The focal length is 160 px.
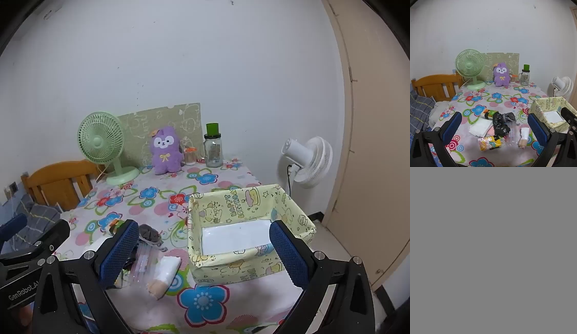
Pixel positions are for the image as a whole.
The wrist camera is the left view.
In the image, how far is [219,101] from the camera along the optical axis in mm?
699

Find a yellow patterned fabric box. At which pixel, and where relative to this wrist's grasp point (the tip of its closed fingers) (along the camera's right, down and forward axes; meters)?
[250,231], offset (0.100, 0.084, 0.190)

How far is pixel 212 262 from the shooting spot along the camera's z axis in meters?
0.173

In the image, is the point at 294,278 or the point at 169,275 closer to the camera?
the point at 294,278

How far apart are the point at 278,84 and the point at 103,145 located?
884mm

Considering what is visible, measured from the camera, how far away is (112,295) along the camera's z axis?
0.632 ft

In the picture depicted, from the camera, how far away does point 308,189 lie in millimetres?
988

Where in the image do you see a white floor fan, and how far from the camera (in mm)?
(306,159), 661 mm

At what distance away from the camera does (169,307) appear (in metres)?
0.185

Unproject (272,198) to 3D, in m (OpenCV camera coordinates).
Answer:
(0.152, 0.048, 0.324)

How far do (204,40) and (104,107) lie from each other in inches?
23.53

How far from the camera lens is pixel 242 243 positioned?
29.6cm

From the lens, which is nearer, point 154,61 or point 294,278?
point 294,278

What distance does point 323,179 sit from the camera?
95.9 cm

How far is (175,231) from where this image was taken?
354 millimetres

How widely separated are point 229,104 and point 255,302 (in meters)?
0.764

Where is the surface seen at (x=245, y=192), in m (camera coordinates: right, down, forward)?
(0.085, 0.033, 0.314)

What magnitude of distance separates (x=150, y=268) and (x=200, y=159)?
0.597 metres

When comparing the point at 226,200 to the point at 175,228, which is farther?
the point at 175,228
